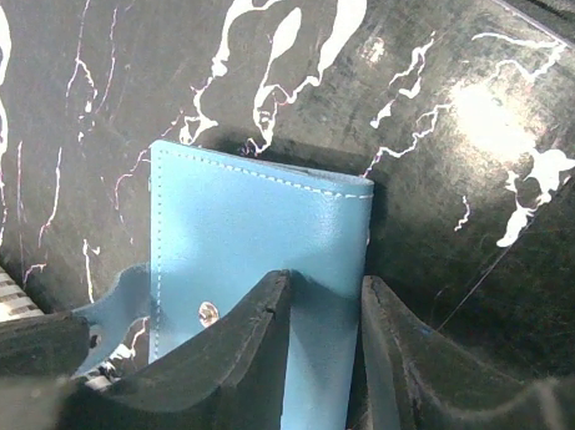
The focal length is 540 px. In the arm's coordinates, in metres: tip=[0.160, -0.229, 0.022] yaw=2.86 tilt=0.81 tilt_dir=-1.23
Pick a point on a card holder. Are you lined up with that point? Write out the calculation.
Card holder: at (252, 216)
Going straight down, the gripper lands at: (324, 284)
Error right in the picture ≈ -0.019 m
Error up in the picture ≈ 0.018 m
Picture right, in the arm's axes = (cos(yaw), sin(yaw)) = (cos(2.86), sin(2.86)) = (-0.961, 0.278)
Picture up, in the arm's axes = (-sin(yaw), cos(yaw)) = (-0.278, -0.961)
Move = error right · picture right + error up · picture up = -0.019 · (-0.961, 0.278) + 0.018 · (-0.278, -0.961) = (0.013, -0.023) m
Target = tip + move = (0.160, -0.229) + (0.013, -0.023) = (0.173, -0.252) m
Distance to move = √(0.013² + (-0.023)²) = 0.026 m
Lined up (within 0.02 m)? 0.026 ≥ 0.02, so no
